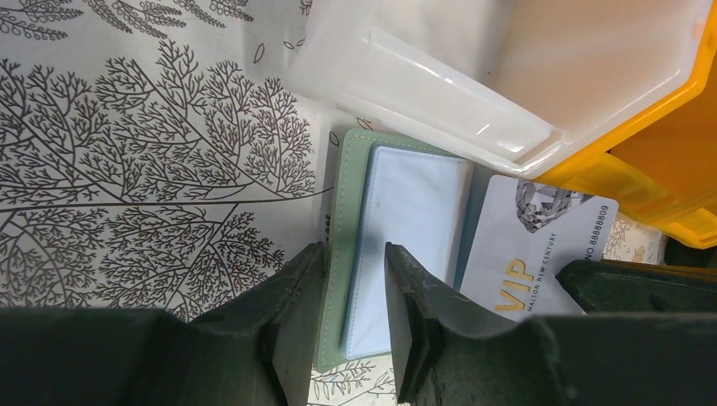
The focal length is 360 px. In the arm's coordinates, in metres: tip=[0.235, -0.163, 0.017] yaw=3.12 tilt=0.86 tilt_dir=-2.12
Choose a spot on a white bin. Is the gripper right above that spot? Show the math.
White bin: at (440, 76)
Spot straight below the gripper: (348, 249)
Offset right in the picture ≈ 0.013 m
Offset up in the picture ≈ 0.065 m
Picture right, in the arm's axes = (cos(yaw), sin(yaw)) = (cos(3.12), sin(3.12)) = (-1.000, 0.022)
Picture up, in the arm's axes = (-sin(yaw), cos(yaw)) = (-0.022, -1.000)
Move = offset right × picture right + offset up × picture up = 0.013 × (-1.000, 0.022) + 0.065 × (-0.022, -1.000) = (-0.014, -0.065) m
New position = tip + move = (0.235, -0.163) + (-0.014, -0.065) = (0.221, -0.228) m
Length of the move = √((-0.014)² + (-0.065)²) = 0.066 m
Lined up (within 0.02 m)? 0.066 ≥ 0.02, so no
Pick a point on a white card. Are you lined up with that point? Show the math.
White card: at (533, 246)
Spot straight below the gripper: (348, 249)
Offset right in the picture ≈ 0.079 m
Offset up in the picture ≈ -0.001 m
Picture right, in the arm's axes = (cos(yaw), sin(yaw)) = (cos(3.12), sin(3.12)) = (-1.000, 0.022)
Picture up, in the arm's axes = (-sin(yaw), cos(yaw)) = (-0.022, -1.000)
Move = offset right × picture right + offset up × picture up = 0.079 × (-1.000, 0.022) + (-0.001) × (-0.022, -1.000) = (-0.079, 0.003) m
New position = tip + move = (0.235, -0.163) + (-0.079, 0.003) = (0.156, -0.160) m
Length of the move = √((-0.079)² + 0.003²) = 0.079 m
Lined up (within 0.02 m)? 0.079 ≥ 0.02, so no
